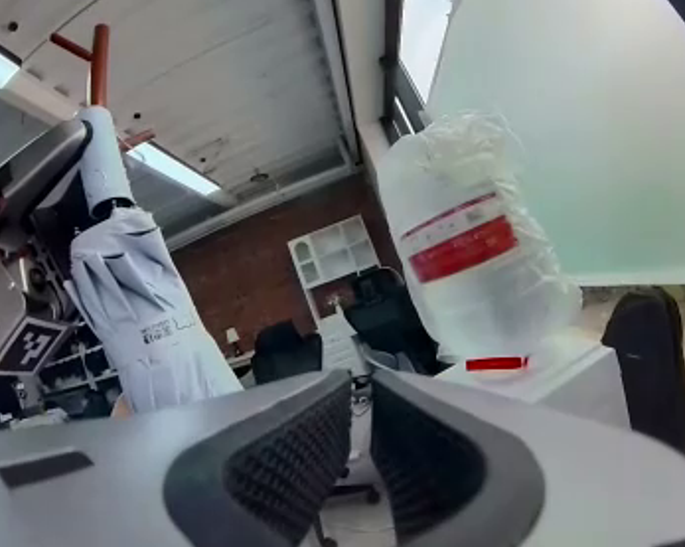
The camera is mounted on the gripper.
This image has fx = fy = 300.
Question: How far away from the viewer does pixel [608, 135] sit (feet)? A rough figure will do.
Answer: 2

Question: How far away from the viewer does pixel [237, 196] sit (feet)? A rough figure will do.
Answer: 13

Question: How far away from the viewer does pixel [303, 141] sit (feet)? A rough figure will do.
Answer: 11

